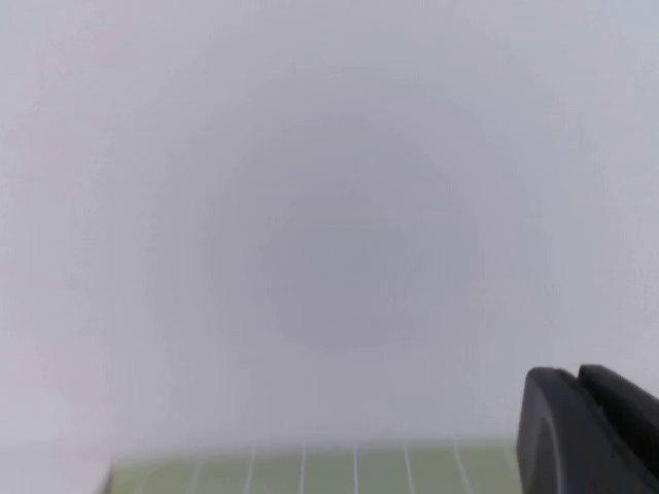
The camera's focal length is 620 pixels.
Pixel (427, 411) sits 0.631 m from the camera.
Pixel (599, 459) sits 0.080 m from the camera.
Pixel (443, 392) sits 0.628 m from the camera.
